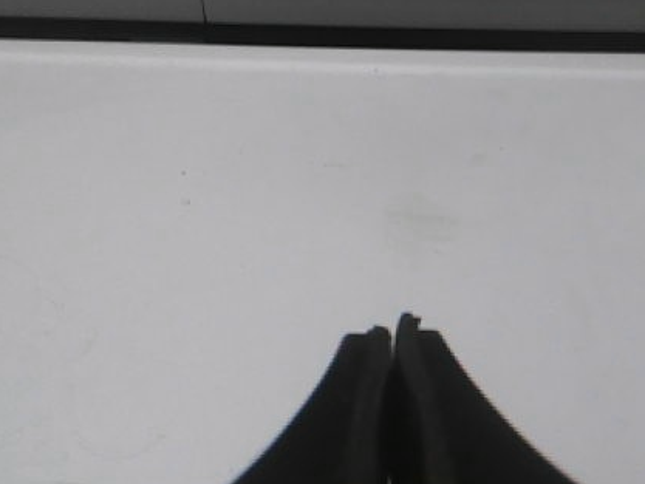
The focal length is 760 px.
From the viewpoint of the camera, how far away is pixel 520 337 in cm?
37.0

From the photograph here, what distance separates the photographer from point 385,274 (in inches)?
15.32

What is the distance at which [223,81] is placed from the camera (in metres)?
0.458

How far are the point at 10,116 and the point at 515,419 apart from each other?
12.59 inches

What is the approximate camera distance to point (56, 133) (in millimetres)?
438

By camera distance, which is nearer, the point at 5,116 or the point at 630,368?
the point at 630,368

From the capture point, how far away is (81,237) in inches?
15.85

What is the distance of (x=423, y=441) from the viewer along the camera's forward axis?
0.276ft

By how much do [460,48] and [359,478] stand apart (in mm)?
434

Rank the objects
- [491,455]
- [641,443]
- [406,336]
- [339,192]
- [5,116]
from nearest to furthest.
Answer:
[491,455] → [406,336] → [641,443] → [339,192] → [5,116]

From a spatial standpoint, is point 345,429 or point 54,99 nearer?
point 345,429

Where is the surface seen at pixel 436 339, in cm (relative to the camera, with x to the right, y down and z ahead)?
(1.7, 1.5, 11.5)

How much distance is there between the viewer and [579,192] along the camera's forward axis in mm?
414

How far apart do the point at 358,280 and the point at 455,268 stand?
0.168 feet

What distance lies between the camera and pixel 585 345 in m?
0.366

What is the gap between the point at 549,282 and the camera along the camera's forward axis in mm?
385

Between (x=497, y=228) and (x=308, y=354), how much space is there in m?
0.123

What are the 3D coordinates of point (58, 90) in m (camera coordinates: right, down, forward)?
(-0.152, -0.088, 0.454)

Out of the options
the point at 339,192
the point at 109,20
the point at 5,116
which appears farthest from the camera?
the point at 109,20

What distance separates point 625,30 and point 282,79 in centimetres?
22.0

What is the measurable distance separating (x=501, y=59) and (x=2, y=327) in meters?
0.317

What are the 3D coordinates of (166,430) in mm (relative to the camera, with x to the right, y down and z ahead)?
(-69, 83, 350)

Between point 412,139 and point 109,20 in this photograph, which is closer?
point 412,139
